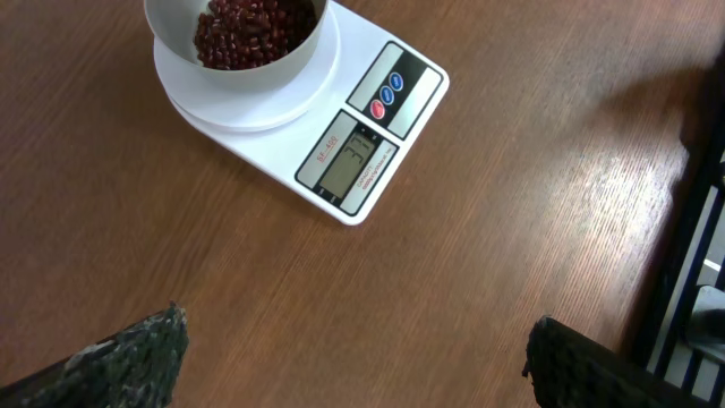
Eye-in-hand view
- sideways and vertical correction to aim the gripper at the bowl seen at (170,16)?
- Slide 13.4 centimeters to the left and 7.8 centimeters up.
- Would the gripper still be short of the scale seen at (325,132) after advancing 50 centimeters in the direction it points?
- No
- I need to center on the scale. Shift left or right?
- Going by the photo, left.
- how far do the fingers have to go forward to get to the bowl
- 21.4 centimeters along the approach axis.
